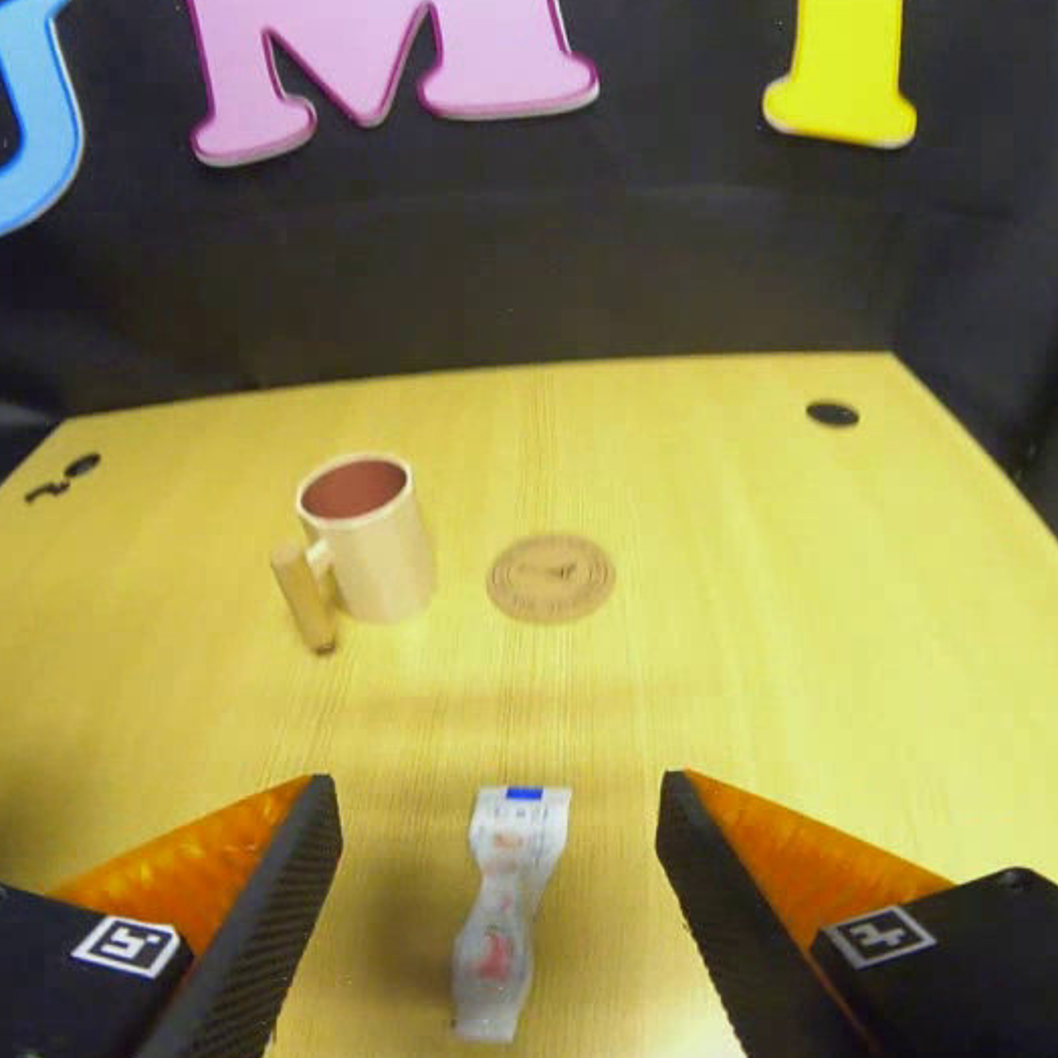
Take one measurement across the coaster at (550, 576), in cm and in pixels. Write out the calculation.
True size ≈ 8.9 cm
Edge pixels: (487, 578), (614, 578)
Size in pixels = 614 - 487 = 127 px
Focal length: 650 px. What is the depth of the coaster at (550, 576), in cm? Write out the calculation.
Distance = focal length * true size / size in pixels = 650 * 8.9 / 127 = 45.6 cm
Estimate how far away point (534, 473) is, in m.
0.552
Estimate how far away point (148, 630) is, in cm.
46.1
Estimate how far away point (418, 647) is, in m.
0.414
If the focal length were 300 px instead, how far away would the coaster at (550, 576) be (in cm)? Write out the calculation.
Distance = focal length * true size / size in pixels = 300 * 8.9 / 127 = 21.0 cm
